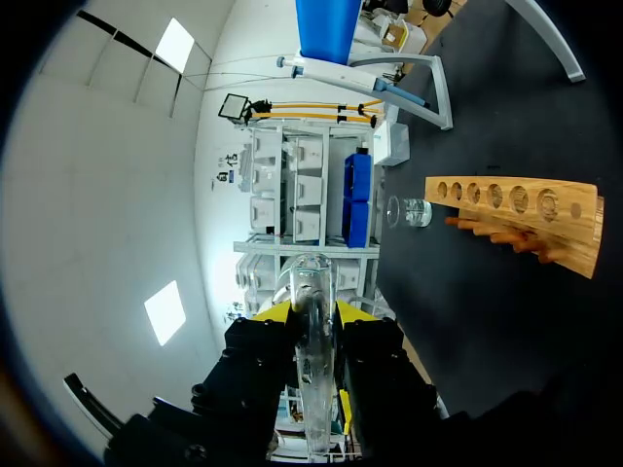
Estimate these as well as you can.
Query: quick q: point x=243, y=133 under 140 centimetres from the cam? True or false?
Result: false
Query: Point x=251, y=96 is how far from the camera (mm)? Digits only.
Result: 2123
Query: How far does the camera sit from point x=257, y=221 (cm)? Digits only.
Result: 186.8
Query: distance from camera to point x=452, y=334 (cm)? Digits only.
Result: 26.1
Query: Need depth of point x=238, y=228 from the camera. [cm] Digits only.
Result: 244.4
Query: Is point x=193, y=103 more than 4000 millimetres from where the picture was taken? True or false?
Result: false
